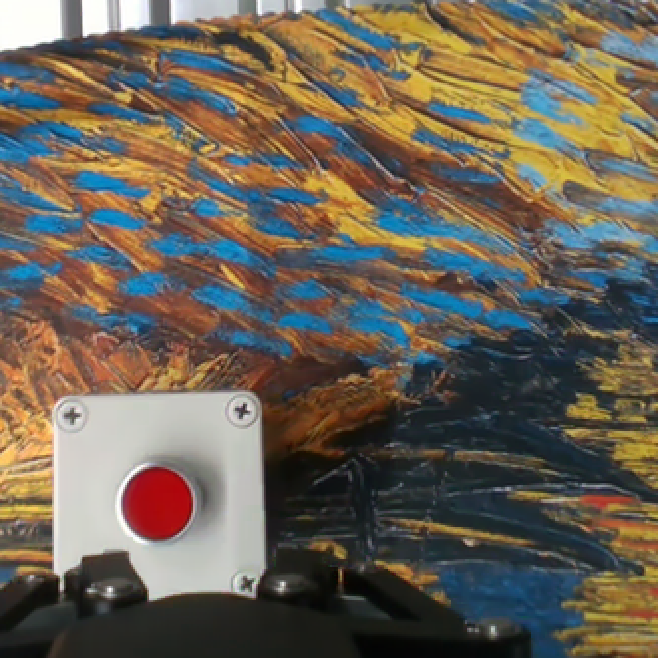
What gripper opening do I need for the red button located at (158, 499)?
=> Approximately 24 millimeters.
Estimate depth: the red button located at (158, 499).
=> Approximately 297 millimeters.
